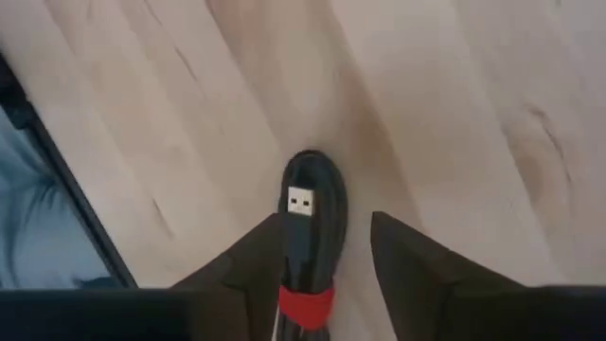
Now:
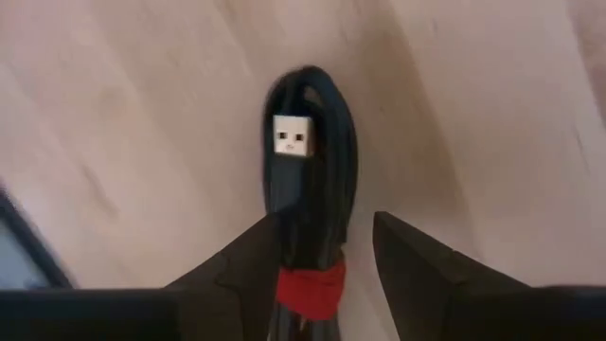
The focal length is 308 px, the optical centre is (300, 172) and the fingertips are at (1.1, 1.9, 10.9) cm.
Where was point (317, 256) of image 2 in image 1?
[311, 280]
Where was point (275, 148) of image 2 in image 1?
[288, 208]
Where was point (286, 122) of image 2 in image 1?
[296, 192]
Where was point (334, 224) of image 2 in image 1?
[327, 262]
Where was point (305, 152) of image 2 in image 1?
[310, 213]
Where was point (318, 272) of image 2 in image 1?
[314, 294]
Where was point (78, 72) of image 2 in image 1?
[154, 132]
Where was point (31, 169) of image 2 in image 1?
[113, 195]
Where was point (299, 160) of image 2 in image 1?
[305, 218]
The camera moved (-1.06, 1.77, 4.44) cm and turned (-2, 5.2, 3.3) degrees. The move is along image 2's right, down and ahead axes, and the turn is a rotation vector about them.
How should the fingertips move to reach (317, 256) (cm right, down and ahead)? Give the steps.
In image 1: (311, 280)
Lens distortion: small
Without the rotation = (311, 280) rotated by (2, -5.2, -3.3) degrees = (289, 268)
Parallax in x = 289 - 317 = -28 px
Pixels from centre = 289 - 300 = -11 px
Depth = (focal length * move right - pixels from centre * move ahead) / parallax = (308 * (-1.06) - (-11) * 4.44) / (-28) = (-326.48 - (-48.84)) / (-28) = -277.64 / (-28) = 9.9 cm
Right of the camera = (x - centre x) * depth / focal length = (317 - 300) * 9.9 / 308 = 0.5 cm
Down from the camera = (y - centre y) * depth / focal length = (256 - 172) * 9.9 / 308 = 2.7 cm
Offset = (right, down, depth) - fingertips = (0.5, 2.7, 9.9) - (1.1, 1.9, 10.9) = (-0.6, 0.8, -1.0) cm
Would the fingertips close on that exact spot? yes
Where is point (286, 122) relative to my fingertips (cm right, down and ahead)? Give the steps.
In image 1: (296, 192)
Lens distortion: small
Without the rotation = (296, 192) rotated by (2, -5.2, -3.3) degrees = (269, 182)
Parallax in y = 182 - 122 = 60 px
Pixels from centre = 182 - 172 = 10 px
Depth = (focal length * move down - pixels from centre * move ahead) / parallax = (308 * 1.77 - 10 * 4.44) / 60 = (545.16 - 44.4) / 60 = 500.76 / 60 = 8.3 cm
Right of the camera = (x - centre x) * depth / focal length = (286 - 300) * 8.3 / 308 = -0.4 cm
Down from the camera = (y - centre y) * depth / focal length = (122 - 172) * 8.3 / 308 = -1.3 cm
Offset = (right, down, depth) - fingertips = (-0.4, -1.3, 8.3) - (1.1, 1.9, 10.9) = (-1.5, -3.2, -2.6) cm
Would the fingertips close on that exact spot? no
